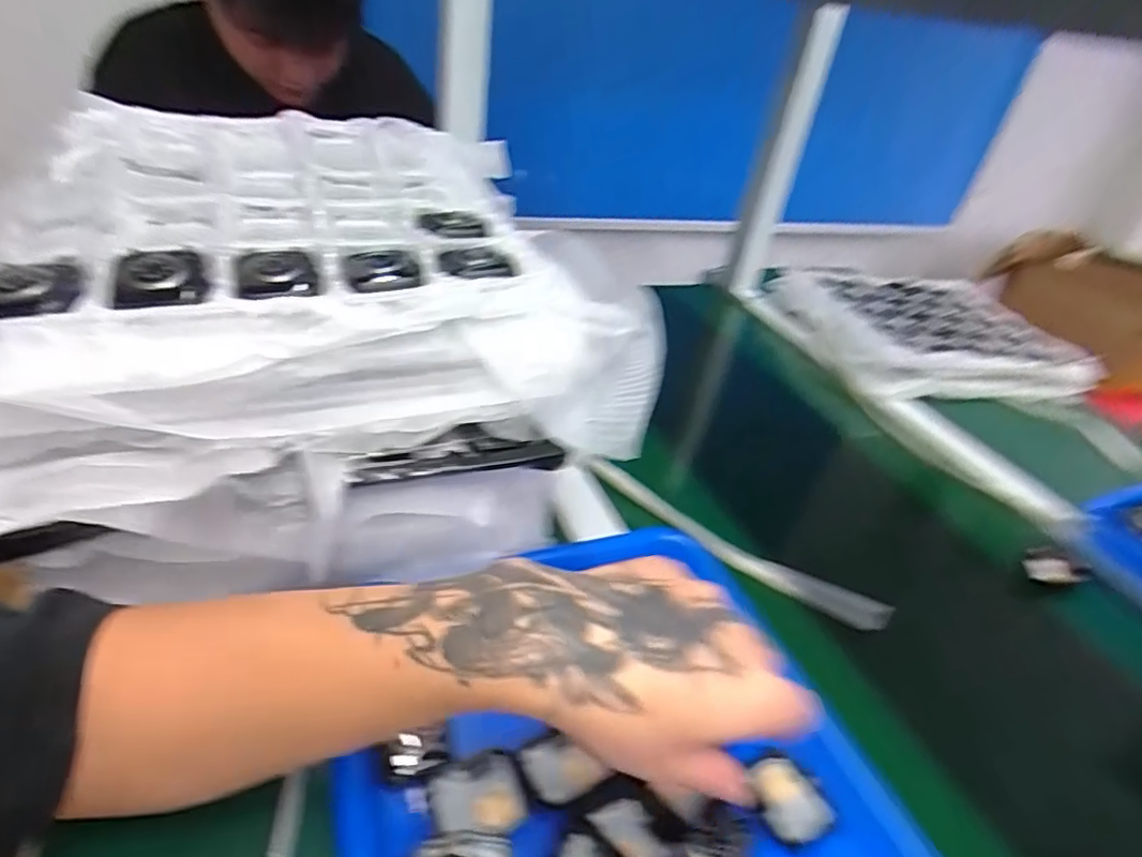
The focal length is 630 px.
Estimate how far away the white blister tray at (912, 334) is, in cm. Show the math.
Opposite edges: (765, 284), (1102, 372)
Physical size ≈ 46.9 cm
Size in pixels = √((1102 - 765)² + (372 - 284)²) = 348 px
Depth = focal length · physical size / size in pixels = 630 · 46.9 / 348 = 84.9 cm
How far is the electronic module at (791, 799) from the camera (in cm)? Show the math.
Opposite edges: (760, 756), (815, 840)
Physical size ≈ 5.2 cm
Size in pixels = √((815 - 760)² + (840 - 756)²) = 100 px
Depth = focal length · physical size / size in pixels = 630 · 5.2 / 100 = 32.8 cm
